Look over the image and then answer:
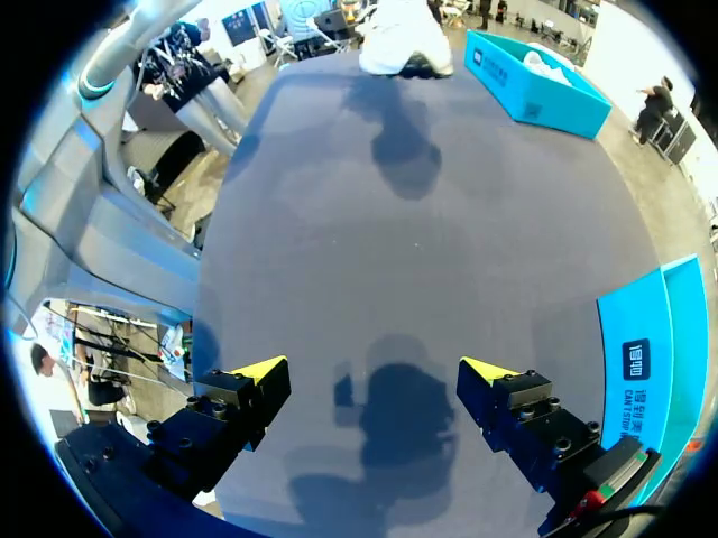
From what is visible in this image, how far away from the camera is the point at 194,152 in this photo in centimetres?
173.4

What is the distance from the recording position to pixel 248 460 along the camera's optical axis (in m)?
0.224

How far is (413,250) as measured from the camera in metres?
0.300

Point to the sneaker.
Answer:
(404, 45)

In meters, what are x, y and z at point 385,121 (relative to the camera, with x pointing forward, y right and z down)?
(0.395, 0.021, -0.305)

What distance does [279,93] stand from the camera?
0.509 meters

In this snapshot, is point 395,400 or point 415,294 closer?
point 395,400

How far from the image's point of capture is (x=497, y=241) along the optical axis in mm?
292

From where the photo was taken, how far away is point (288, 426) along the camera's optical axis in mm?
242

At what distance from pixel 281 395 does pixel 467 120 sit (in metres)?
0.527

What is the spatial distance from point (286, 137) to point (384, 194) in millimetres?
277

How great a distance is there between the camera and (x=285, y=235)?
329 mm

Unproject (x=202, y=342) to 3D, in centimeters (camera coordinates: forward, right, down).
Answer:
(28.7, -26.9, 10.5)

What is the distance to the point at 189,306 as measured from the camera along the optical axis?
0.604 m

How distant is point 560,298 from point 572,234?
0.121 meters

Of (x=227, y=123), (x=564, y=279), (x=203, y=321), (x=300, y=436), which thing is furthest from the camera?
(x=227, y=123)

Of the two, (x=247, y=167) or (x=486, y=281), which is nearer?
(x=486, y=281)

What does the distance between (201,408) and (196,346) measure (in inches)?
12.84
